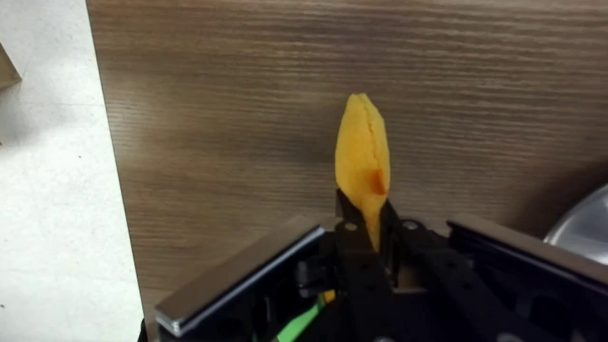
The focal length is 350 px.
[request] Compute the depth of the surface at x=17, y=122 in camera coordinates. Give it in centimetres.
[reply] About 108.7 cm.
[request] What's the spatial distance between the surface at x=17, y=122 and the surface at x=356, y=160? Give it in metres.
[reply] About 1.316 m.
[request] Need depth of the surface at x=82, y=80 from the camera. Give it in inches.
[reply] About 39.6 in.
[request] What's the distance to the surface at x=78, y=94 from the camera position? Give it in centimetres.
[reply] About 102.3 cm.
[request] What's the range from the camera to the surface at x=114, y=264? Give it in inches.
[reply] About 50.1 in.
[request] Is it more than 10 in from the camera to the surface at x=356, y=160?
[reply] No.
